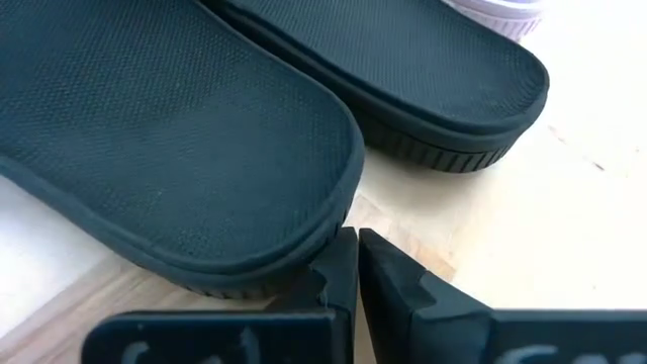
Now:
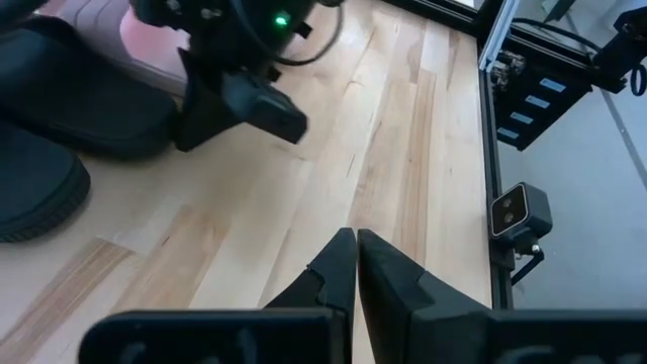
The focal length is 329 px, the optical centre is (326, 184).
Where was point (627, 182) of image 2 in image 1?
out of view
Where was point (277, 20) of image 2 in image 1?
out of view
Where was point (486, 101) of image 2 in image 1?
out of view
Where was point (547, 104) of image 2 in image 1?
out of view
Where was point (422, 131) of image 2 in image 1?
out of view
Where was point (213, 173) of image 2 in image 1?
hidden
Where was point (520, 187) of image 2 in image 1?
out of view
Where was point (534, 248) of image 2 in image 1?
out of view
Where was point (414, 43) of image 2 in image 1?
out of view
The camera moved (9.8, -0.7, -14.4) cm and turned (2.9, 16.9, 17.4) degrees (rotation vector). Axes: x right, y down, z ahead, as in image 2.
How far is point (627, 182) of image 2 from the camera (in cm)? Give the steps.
Same point in image 1: out of view, so can't triangulate
Depth: about 194.6 cm
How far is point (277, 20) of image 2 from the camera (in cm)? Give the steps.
Same point in image 1: out of view, so can't triangulate
Depth: about 22.5 cm
